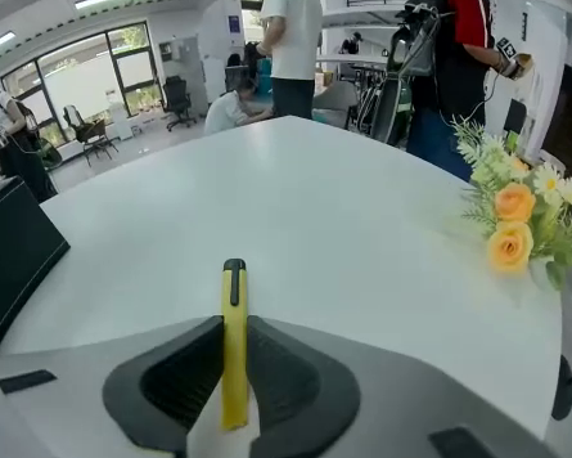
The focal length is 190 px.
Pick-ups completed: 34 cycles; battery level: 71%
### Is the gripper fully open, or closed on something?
Closed on an object

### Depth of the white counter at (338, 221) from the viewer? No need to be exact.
0.18 meters

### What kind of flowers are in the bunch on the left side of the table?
The flowers are on the right.

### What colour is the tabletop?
The tabletop is white.

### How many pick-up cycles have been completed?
34 cycles

